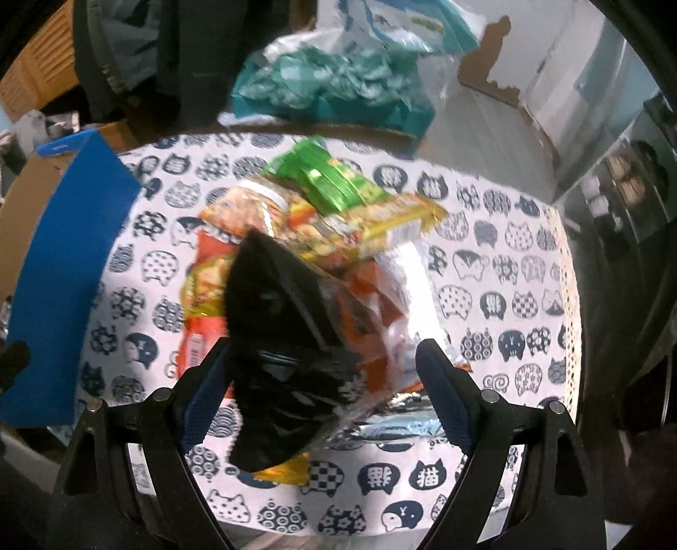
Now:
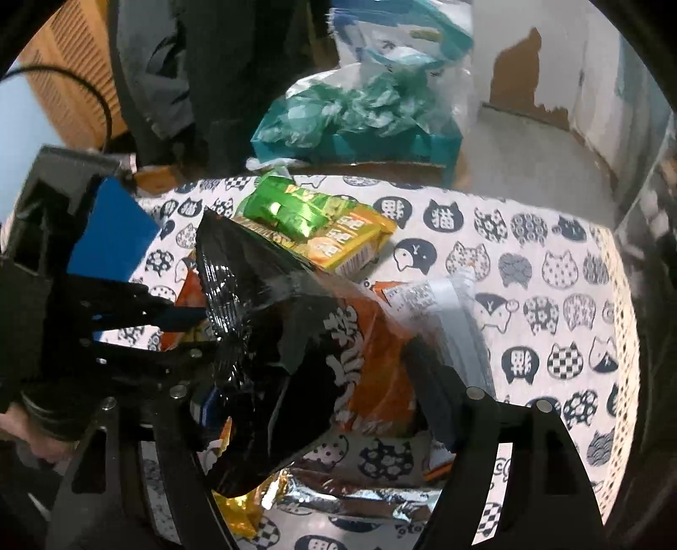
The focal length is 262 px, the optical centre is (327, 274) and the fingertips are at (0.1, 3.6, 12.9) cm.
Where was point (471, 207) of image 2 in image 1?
[453, 181]
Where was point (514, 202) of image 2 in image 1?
[484, 179]
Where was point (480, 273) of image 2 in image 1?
[460, 234]
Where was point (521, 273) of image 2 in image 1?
[490, 236]
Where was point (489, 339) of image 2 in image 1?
[469, 286]
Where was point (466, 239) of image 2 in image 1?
[450, 206]
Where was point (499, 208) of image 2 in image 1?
[474, 183]
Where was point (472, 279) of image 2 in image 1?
[454, 238]
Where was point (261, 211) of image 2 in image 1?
[296, 173]
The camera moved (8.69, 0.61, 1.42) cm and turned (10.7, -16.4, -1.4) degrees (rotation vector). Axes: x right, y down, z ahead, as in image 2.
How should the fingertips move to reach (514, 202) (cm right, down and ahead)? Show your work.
In image 1: (484, 179)
Lens distortion: large, but it mostly cancels out here
Without the rotation = (484, 179) rotated by (-10.7, 16.4, 1.4) degrees = (600, 220)
Shift in x = 600 - 514 = 86 px
Pixels from centre = 600 - 327 = 273 px
Depth = (focal length × move right - pixels from centre × move ahead) / shift = (262 × 8.69 - 273 × 1.42) / 86 = (2276.78 - 387.66) / 86 = 1889.12 / 86 = 22.0 cm
Right of the camera ≈ 20.0 cm
Down from the camera ≈ -7.7 cm
Offset = (right, down, depth) - fingertips = (20.0, -7.7, 22.0) - (0.1, 3.6, 12.9) = (19.9, -11.3, 9.1) cm
Is that point where the fingertips would close? no
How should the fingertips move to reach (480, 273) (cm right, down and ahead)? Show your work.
In image 1: (460, 234)
Lens distortion: large, but it mostly cancels out here
Without the rotation = (460, 234) rotated by (-10.7, 16.4, 1.4) degrees = (572, 285)
Shift in x = 572 - 480 = 92 px
Pixels from centre = 572 - 327 = 245 px
Depth = (focal length × move right - pixels from centre × move ahead) / shift = (262 × 8.69 - 245 × 1.42) / 92 = (2276.78 - 347.9) / 92 = 1928.88 / 92 = 21.0 cm
Right of the camera ≈ 14.0 cm
Down from the camera ≈ -0.1 cm
Offset = (right, down, depth) - fingertips = (14.0, -0.1, 21.0) - (0.1, 3.6, 12.9) = (13.9, -3.7, 8.1) cm
Is that point where the fingertips would close? no
